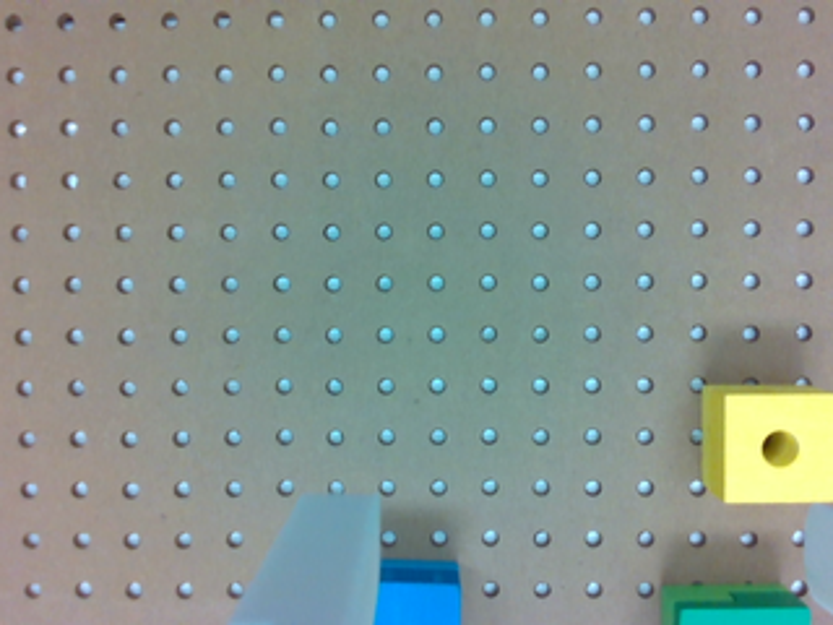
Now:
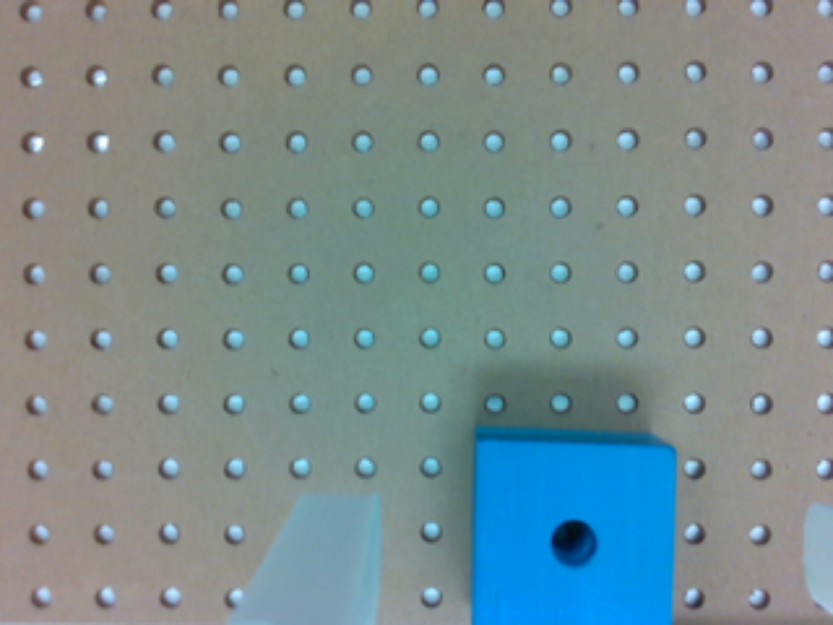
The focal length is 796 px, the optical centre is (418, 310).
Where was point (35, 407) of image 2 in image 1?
out of view
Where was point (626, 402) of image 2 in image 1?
[439, 536]
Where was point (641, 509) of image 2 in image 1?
out of view
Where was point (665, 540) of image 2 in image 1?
out of view
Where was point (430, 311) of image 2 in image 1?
[285, 467]
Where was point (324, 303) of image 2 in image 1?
[201, 462]
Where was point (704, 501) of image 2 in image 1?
[498, 613]
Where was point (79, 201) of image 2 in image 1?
[9, 384]
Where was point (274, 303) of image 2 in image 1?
[162, 462]
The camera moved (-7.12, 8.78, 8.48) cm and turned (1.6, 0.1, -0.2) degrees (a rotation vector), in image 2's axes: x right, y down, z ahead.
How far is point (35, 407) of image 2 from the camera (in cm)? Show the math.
Same point in image 1: out of view, so can't triangulate
Depth ≈ 31.1 cm
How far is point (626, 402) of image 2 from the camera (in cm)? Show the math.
Same point in image 1: (439, 536)
Lens distortion: small
With the camera's turn undone = (439, 536) rotated by (-1.6, -0.1, 0.2) degrees = (437, 560)
Disparity in x = 437 - 626 = -189 px
Pixels from centre = 437 - 418 = 19 px
Depth = (focal length * move right - pixels from centre * move ahead) / disparity = (796 * (-7.12) - 19 * 8.48) / (-189) = (-5667.52 - 161.12) / (-189) = -5828.64 / (-189) = 30.8 cm
